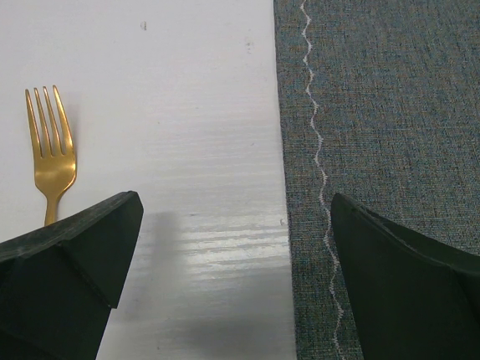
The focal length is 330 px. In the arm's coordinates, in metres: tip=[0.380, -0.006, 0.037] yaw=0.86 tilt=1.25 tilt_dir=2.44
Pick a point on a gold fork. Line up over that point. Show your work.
Gold fork: pixel (55, 165)
Where the gripper would land: (238, 215)
Gap right in the picture ≈ -0.111 m
Gap up in the picture ≈ 0.028 m
Picture right, in the arm's axes = (cos(yaw), sin(yaw)) = (cos(0.86), sin(0.86)) = (0.652, 0.758)
Picture up, in the arm's axes = (-sin(yaw), cos(yaw)) = (-0.758, 0.652)
Move = gap right * picture right + gap up * picture up = -0.111 * (0.652, 0.758) + 0.028 * (-0.758, 0.652) = (-0.094, -0.066) m
Goal = tip + move = (0.380, -0.006) + (-0.094, -0.066) = (0.286, -0.072) m
Length of the move = sqrt((-0.094)^2 + (-0.066)^2) = 0.115 m
Already lined up (within 0.02 m)? 0.115 >= 0.02, so no
